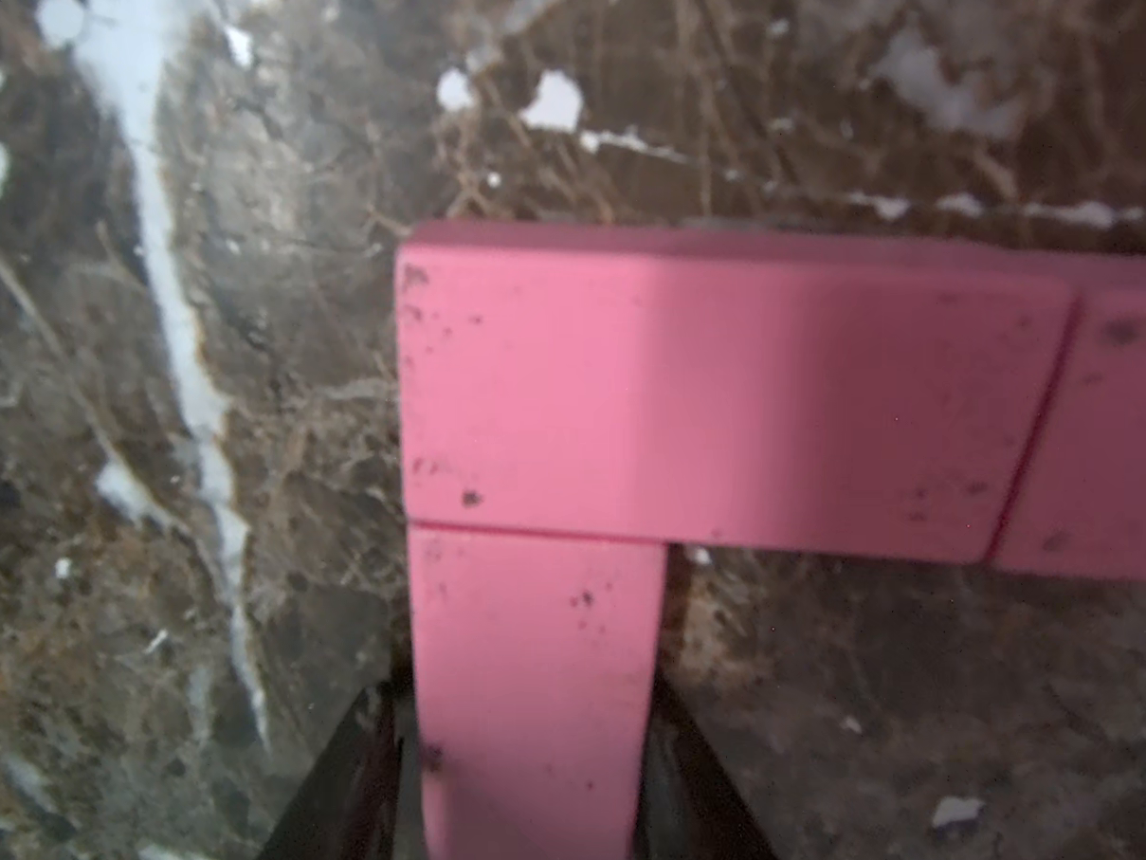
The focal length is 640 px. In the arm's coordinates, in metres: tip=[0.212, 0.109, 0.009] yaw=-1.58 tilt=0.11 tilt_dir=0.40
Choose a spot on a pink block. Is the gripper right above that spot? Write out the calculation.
Pink block: pixel (539, 612)
Spot straight below the gripper: (512, 710)
Offset right in the picture ≈ 0.003 m
Offset up in the picture ≈ 0.027 m
Picture right, in the arm's axes = (cos(yaw), sin(yaw)) = (cos(-1.58), sin(-1.58)) = (-0.009, -1.000)
Picture up, in the arm's axes = (-sin(yaw), cos(yaw)) = (1.000, -0.009)
Move = offset right · picture right + offset up · picture up = 0.003 · (-0.009, -1.000) + 0.027 · (1.000, -0.009) = (0.027, -0.003) m
Target = tip + move = (0.212, 0.109) + (0.027, -0.003) = (0.239, 0.106) m
Distance to move = √(0.027² + (-0.003)²) = 0.027 m
Lined up (within 0.02 m)? 0.027 ≥ 0.02, so no
